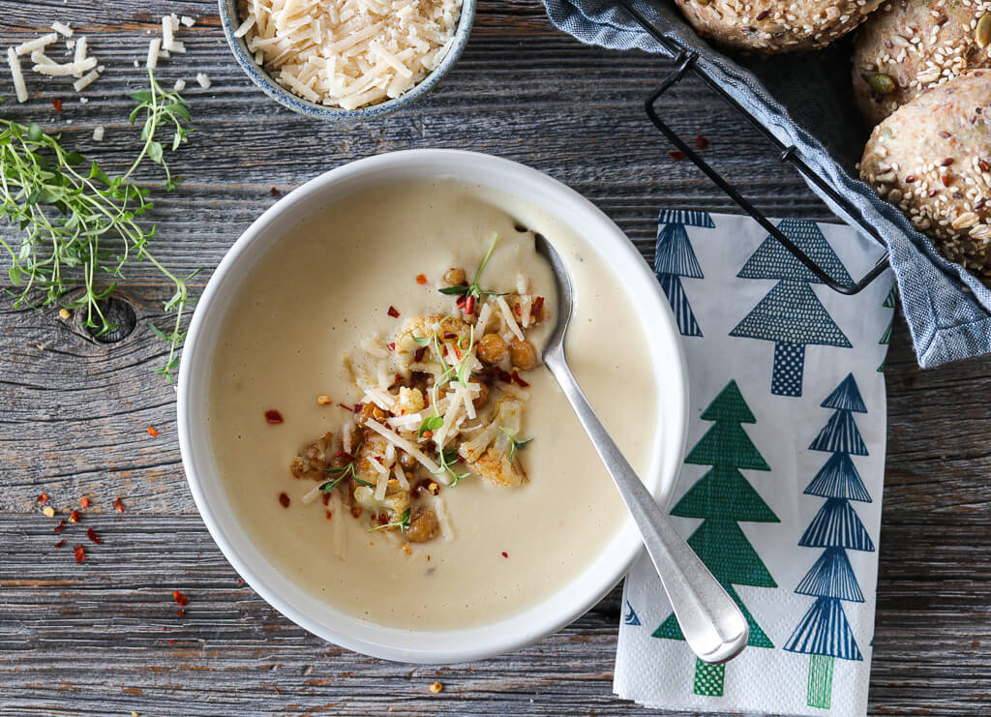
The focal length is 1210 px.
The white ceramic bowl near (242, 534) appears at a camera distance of 43 cm.
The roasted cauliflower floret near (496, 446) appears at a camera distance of 43 cm.
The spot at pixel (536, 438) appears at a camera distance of 44 cm.
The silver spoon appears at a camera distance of 41 cm.
